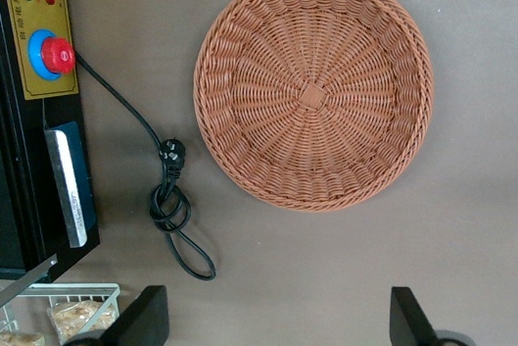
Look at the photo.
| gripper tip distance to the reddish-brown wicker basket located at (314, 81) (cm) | 37.8 |
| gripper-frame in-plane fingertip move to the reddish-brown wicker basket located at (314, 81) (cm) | 2.0 right, 11.1 up |
